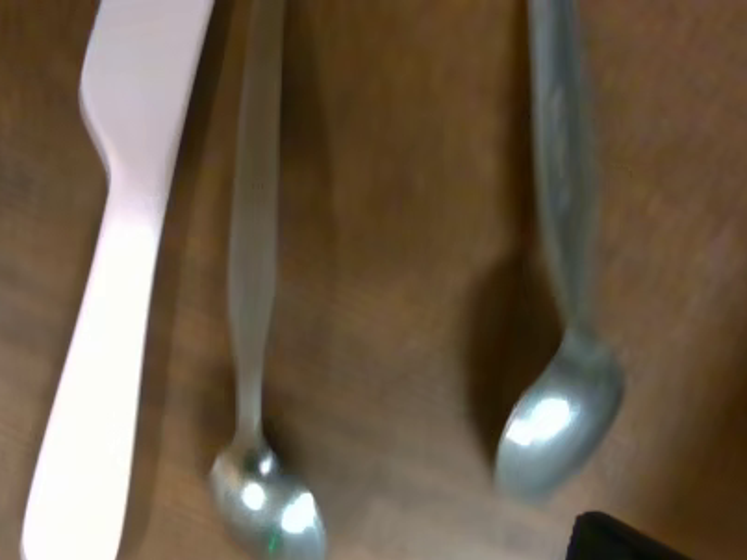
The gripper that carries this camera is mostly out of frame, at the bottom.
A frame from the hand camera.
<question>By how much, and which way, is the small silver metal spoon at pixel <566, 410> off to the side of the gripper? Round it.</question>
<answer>About 6 centimetres to the right.</answer>
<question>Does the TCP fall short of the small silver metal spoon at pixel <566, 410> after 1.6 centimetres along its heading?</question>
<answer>yes</answer>
